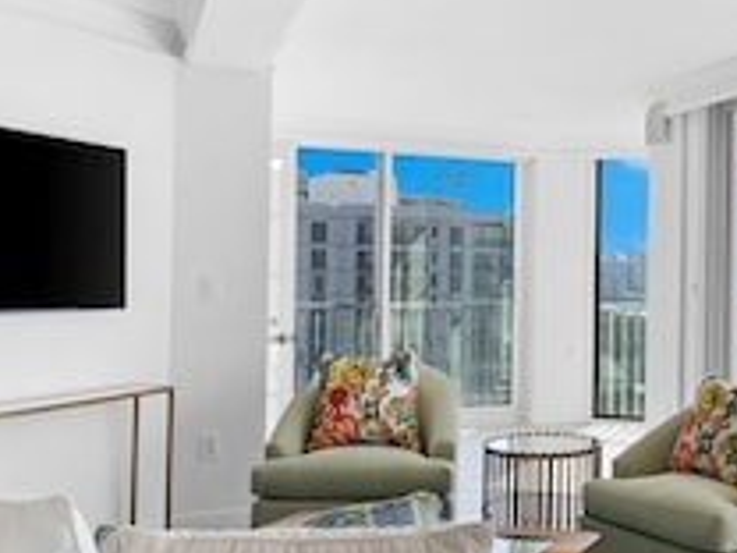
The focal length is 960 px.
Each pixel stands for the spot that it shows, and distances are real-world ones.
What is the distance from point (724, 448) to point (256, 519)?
1.90 m

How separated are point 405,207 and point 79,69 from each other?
3.35 metres

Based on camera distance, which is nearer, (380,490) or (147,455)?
(380,490)

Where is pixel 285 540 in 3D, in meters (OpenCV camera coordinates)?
(-0.09, 0.36, 1.40)

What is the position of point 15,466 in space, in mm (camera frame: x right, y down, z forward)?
(-1329, 770, 4560)

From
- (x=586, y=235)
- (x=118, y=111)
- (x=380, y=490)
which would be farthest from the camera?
(x=586, y=235)

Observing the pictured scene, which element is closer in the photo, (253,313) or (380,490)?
(380,490)

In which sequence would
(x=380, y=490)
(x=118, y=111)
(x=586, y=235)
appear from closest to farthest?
(x=380, y=490) → (x=118, y=111) → (x=586, y=235)

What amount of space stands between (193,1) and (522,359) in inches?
173

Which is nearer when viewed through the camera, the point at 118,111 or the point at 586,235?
the point at 118,111

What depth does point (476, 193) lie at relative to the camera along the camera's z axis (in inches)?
305

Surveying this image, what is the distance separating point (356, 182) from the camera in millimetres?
7602

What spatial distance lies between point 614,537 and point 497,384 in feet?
14.4

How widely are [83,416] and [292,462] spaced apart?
3.44ft

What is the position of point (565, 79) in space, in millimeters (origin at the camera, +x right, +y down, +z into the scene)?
(1139, -1145, 5492)

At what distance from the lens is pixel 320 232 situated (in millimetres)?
7526

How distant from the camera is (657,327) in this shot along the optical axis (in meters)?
5.60

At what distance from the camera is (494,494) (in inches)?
173

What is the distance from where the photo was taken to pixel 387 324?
757 cm

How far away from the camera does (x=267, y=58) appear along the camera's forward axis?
493 centimetres

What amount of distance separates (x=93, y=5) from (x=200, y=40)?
0.45 m

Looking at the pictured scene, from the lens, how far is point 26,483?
4.59 metres

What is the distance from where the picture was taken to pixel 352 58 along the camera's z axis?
208 inches
